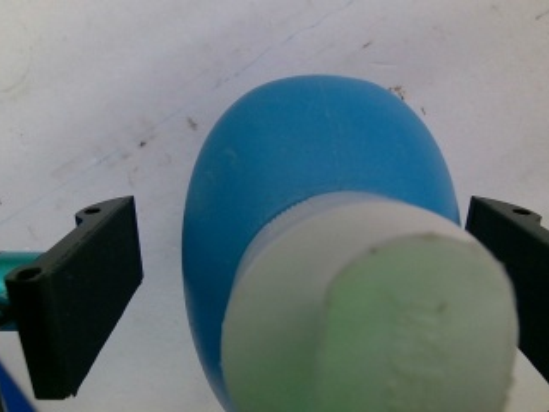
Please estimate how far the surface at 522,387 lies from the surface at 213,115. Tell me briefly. 27.1 cm or so.
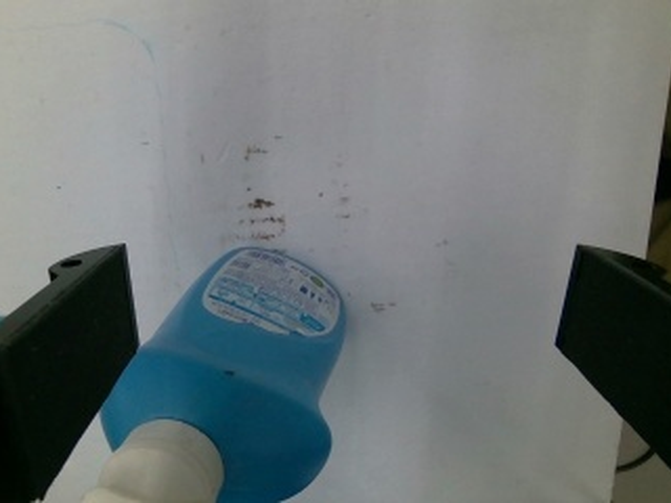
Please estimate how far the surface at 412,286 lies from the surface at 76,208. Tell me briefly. 23.4 cm or so.
